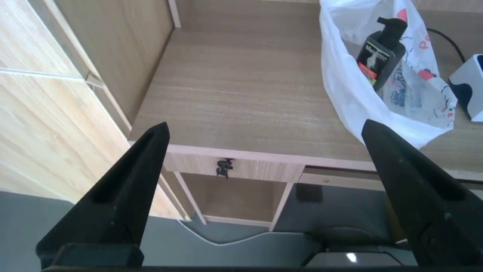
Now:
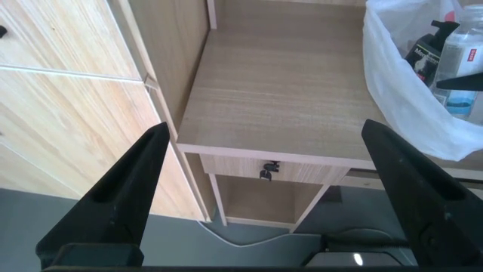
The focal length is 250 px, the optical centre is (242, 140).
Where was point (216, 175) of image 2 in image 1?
[182, 173]
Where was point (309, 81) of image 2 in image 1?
[267, 78]
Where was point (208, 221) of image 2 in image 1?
[188, 219]
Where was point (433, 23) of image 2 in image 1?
[379, 20]
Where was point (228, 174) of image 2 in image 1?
[189, 171]
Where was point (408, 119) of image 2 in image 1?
[355, 115]
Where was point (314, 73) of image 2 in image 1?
[273, 71]
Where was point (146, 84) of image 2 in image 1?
[87, 81]
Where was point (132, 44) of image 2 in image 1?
[65, 41]
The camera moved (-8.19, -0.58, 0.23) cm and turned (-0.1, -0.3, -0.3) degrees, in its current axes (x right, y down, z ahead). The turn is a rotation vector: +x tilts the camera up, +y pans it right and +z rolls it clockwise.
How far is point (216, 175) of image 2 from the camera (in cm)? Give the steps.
In image 1: (182, 173)
Lens distortion: small
Corrected for the turn = (182, 173) rotated by (0.1, 0.3, 0.3) degrees = (183, 172)
Parallax in x = 183 - 216 = -33 px
Pixels from centre = 183 - 242 = -59 px
Depth = (focal length * move right - pixels from centre * move ahead) / parallax = (250 * (-8.19) - (-59) * 0.23) / (-33) = (-2047.5 - (-13.57)) / (-33) = -2033.93 / (-33) = 61.6 cm
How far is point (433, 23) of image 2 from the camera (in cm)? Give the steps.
In image 1: (379, 20)
Lens distortion: small
Corrected for the turn = (379, 20) rotated by (0.1, 0.3, 0.3) degrees = (381, 20)
Parallax in x = 381 - 433 = -52 px
Pixels from centre = 381 - 242 = 139 px
Depth = (focal length * move right - pixels from centre * move ahead) / parallax = (250 * (-8.19) - 139 * 0.23) / (-52) = (-2047.5 - 31.97) / (-52) = -2079.47 / (-52) = 40.0 cm
